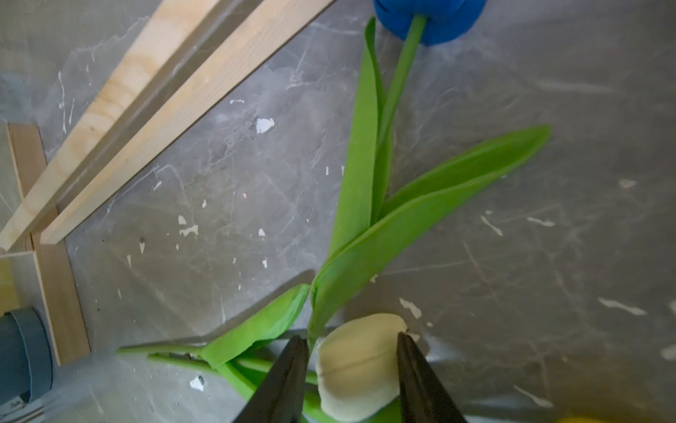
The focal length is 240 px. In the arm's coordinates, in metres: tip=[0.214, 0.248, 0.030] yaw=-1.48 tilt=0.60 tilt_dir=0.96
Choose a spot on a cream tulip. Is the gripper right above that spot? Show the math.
Cream tulip: at (358, 366)
Going straight down, the gripper lands at: (349, 345)
Gap right in the picture: about 0.006 m
Gap up in the picture: about -0.006 m
Picture right, in the arm's axes = (cos(yaw), sin(yaw)) = (cos(-1.48), sin(-1.48)) = (0.091, -0.996)
Picture up, in the arm's axes = (-sin(yaw), cos(yaw)) = (0.996, 0.091)
Move = gap right * picture right + gap up * picture up = 0.006 * (0.091, -0.996) + (-0.006) * (0.996, 0.091) = (-0.005, -0.007) m
Goal = tip + move = (0.214, 0.248) + (-0.005, -0.007) = (0.209, 0.241) m
Length of the move = sqrt((-0.005)^2 + (-0.007)^2) = 0.009 m
Lined up (within 0.02 m)? 0.009 < 0.02, so yes
